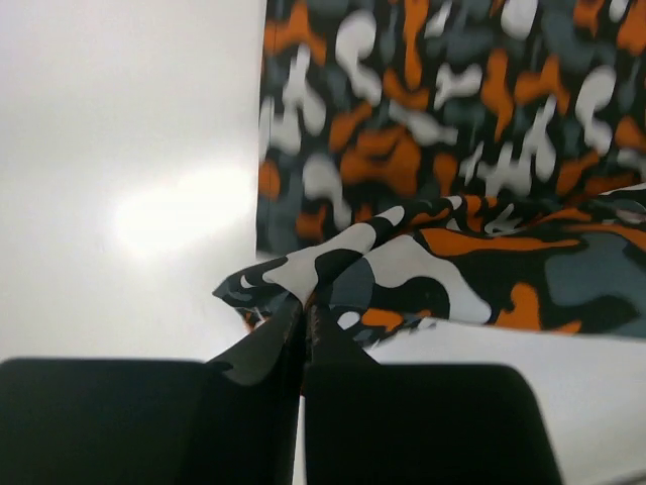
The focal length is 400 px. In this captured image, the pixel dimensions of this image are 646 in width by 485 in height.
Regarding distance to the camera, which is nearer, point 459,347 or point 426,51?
point 426,51

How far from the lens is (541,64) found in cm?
32.0

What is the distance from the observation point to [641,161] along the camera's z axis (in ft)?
1.115

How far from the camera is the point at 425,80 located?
0.315 metres

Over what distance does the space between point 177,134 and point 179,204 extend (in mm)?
56

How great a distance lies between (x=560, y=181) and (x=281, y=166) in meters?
0.240

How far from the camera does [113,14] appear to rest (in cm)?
29.1

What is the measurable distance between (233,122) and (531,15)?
0.250 meters

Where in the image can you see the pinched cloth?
[333,258]

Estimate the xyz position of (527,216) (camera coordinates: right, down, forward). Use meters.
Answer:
(0.168, -0.024, 0.324)

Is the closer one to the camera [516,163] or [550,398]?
[516,163]

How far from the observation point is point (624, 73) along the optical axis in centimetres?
32.4

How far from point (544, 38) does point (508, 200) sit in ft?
0.431

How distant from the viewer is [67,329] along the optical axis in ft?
1.132

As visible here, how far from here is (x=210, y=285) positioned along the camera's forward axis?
0.344 metres

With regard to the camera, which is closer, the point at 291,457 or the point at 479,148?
the point at 291,457

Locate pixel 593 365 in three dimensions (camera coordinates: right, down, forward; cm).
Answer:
(26.9, 11.8, 39.0)

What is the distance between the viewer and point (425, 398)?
32 millimetres
